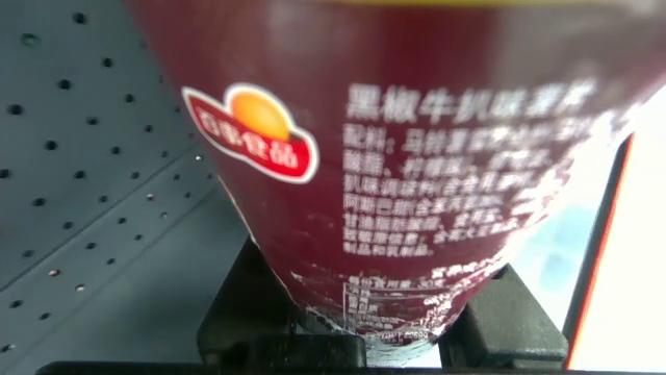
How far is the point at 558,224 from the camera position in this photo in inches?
10.56
